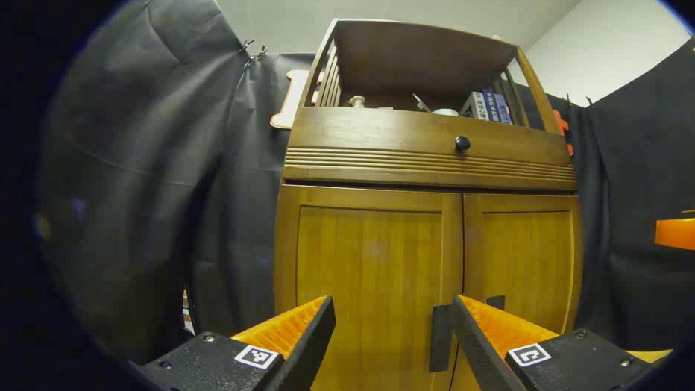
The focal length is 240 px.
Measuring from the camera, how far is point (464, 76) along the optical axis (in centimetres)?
63.9

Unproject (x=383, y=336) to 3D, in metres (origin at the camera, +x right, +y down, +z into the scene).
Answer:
(0.040, 0.224, 0.276)

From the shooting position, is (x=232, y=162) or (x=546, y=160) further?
(x=232, y=162)

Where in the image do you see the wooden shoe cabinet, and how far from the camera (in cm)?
(429,163), 33.4 cm

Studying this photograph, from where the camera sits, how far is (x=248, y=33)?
1177mm

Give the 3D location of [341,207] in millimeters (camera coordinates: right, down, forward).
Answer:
(-8, 19, 322)

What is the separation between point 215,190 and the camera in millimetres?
653

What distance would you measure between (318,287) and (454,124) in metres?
0.356

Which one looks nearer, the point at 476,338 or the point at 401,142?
the point at 476,338

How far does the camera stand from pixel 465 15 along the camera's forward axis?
121.8 centimetres

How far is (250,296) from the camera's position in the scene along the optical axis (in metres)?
0.644

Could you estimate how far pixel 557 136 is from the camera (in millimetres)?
335

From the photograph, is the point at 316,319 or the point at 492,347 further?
the point at 316,319

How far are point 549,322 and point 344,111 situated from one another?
561mm

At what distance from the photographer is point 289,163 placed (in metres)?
0.344

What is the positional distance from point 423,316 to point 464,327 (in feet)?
0.676

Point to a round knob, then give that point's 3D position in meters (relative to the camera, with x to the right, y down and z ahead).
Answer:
(462, 143), at (0.171, -0.090, 0.321)

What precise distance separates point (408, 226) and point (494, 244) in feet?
0.452

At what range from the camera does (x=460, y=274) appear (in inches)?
11.37
